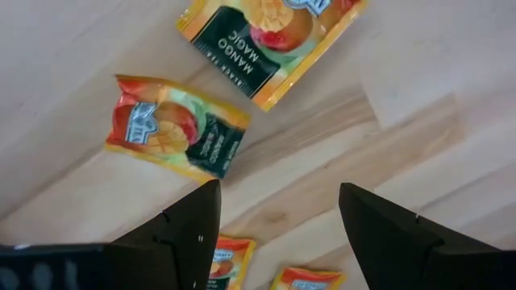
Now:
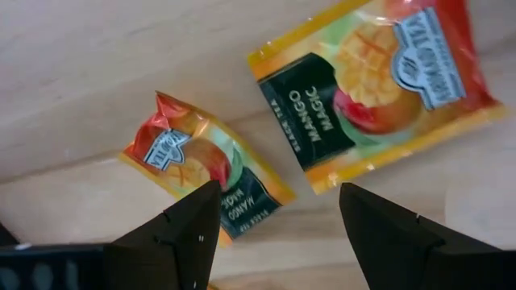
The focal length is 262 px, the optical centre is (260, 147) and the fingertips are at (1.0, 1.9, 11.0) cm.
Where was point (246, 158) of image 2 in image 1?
[204, 104]
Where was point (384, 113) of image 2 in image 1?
[289, 32]
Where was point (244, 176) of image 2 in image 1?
[209, 120]
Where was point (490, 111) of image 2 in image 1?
[358, 4]
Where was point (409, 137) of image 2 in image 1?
[313, 44]
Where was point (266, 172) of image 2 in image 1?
[223, 108]
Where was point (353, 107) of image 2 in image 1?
[266, 36]
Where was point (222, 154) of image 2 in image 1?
[185, 108]
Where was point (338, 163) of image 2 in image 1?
[273, 83]
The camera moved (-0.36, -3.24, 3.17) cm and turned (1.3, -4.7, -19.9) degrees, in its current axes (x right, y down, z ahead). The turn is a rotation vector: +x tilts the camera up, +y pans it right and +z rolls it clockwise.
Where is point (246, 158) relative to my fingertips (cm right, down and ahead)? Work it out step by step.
Match in image 1: (204, 104)
Lens distortion: small
With the camera's turn undone = (204, 104) rotated by (-1.3, 4.7, 19.9) degrees = (242, 98)
Disparity in y = 98 − 158 = -60 px
Pixels from centre = 98 − 147 = -49 px
Depth = (focal length × move down − pixels from centre × move ahead) ÷ disparity = (262 × (-3.24) − (-49) × 3.17) ÷ (-60) = (-848.88 − (-155.33)) ÷ (-60) = -693.55 ÷ (-60) = 11.6 cm
Right of the camera = (x − centre x) × depth ÷ focal length = (246 − 260) × 11.6 ÷ 262 = -0.6 cm
Down from the camera = (y − centre y) × depth ÷ focal length = (158 − 147) × 11.6 ÷ 262 = 0.5 cm
From the fingertips = (right, down, depth) − fingertips = (-0.6, 0.5, 11.6) − (1.0, 1.9, 11.0) = (-1.6, -1.4, 0.6) cm
If I closed now, would that point be between the fingertips? maybe
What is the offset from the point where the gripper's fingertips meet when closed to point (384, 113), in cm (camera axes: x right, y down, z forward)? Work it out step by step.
Match in image 1: (289, 32)
Lens distortion: small
With the camera's turn undone = (289, 32) rotated by (-1.3, 4.7, 19.9) degrees = (347, 57)
Disparity in y = 57 − 113 = -56 px
Pixels from centre = 57 − 147 = -90 px
Depth = (focal length × move down − pixels from centre × move ahead) ÷ disparity = (262 × (-3.24) − (-90) × 3.17) ÷ (-56) = (-848.88 − (-285.3)) ÷ (-56) = -563.58 ÷ (-56) = 10.1 cm
Right of the camera = (x − centre x) × depth ÷ focal length = (384 − 260) × 10.1 ÷ 262 = 4.8 cm
Down from the camera = (y − centre y) × depth ÷ focal length = (113 − 147) × 10.1 ÷ 262 = -1.3 cm
From the fingertips = (right, down, depth) − fingertips = (4.8, -1.3, 10.1) − (1.0, 1.9, 11.0) = (3.8, -3.2, -0.9) cm
If I closed now, would that point be between the fingertips? no
